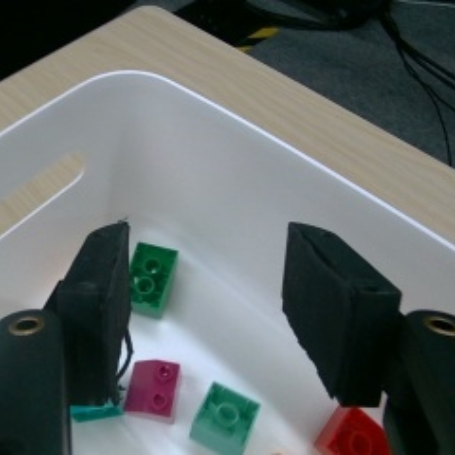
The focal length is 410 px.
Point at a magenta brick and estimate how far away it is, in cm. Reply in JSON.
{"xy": [154, 387], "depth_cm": 24.7}
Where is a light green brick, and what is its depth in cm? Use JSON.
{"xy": [226, 416], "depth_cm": 24.7}
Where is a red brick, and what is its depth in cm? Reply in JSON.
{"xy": [351, 431], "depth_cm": 23.7}
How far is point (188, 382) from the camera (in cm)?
27.7
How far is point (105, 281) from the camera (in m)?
0.074
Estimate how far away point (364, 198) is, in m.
0.178
